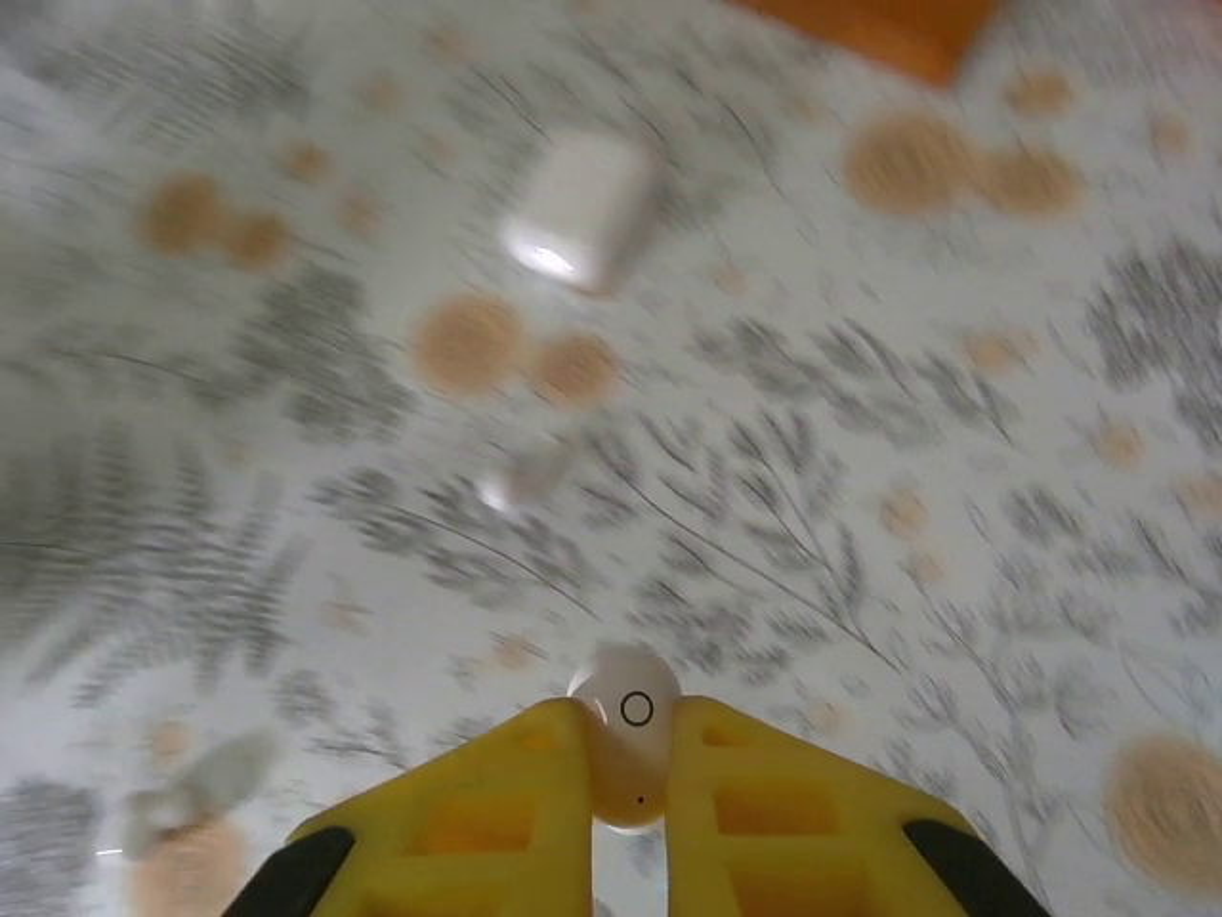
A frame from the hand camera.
The camera is separated from the small boxy white case by 25.8 centimeters.
The width of the small boxy white case is 4.4 centimeters.
